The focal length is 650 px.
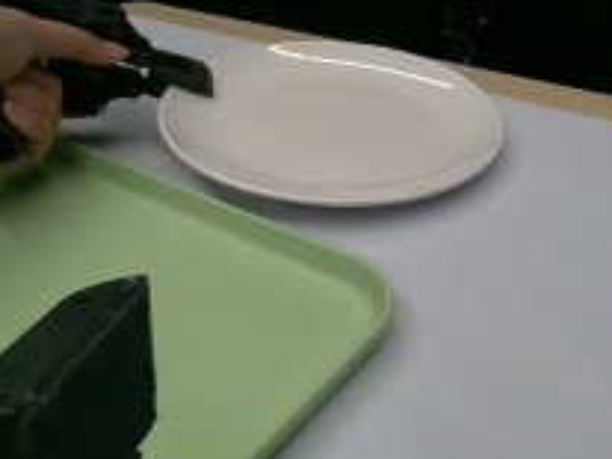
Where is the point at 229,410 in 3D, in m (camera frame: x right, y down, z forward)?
(-0.028, 0.065, 0.230)

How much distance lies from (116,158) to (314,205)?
0.392 ft

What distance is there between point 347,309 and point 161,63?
21.2 cm

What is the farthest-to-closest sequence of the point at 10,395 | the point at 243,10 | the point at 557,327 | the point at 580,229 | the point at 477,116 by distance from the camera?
1. the point at 243,10
2. the point at 477,116
3. the point at 580,229
4. the point at 557,327
5. the point at 10,395

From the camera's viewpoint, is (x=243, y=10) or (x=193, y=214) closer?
(x=193, y=214)

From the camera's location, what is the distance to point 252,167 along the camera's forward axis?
371mm

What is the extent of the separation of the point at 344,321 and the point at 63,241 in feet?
0.496

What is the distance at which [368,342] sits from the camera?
0.787ft

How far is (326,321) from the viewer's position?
0.263m

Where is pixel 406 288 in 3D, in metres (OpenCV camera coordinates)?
(0.045, 0.027, 0.284)

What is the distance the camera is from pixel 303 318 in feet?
0.871

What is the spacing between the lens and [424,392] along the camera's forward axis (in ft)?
0.776

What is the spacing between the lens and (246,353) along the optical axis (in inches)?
9.91

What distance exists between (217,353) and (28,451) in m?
0.194

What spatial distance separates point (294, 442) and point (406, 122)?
23.7 centimetres

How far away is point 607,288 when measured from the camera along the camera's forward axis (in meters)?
0.274

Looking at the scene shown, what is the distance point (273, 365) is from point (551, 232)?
15.5cm

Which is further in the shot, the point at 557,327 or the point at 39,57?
the point at 39,57

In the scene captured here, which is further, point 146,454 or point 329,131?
point 329,131

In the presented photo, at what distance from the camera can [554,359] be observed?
244 millimetres

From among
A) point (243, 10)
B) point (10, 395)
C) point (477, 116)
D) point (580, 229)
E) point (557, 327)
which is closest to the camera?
point (10, 395)

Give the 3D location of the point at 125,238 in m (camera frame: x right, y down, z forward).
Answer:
(-0.088, 0.005, 0.320)

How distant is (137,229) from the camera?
0.325 m
